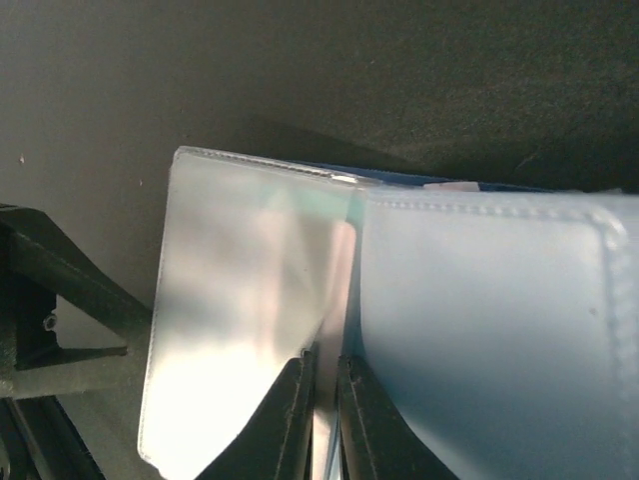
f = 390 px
* **depth at the spot at pixel (571, 256):** 2.5 inches.
* **the spot at pixel (325, 213) camera depth:** 3.6 inches.
* **viewer distance to the spot at pixel (18, 405):** 9.9 inches.
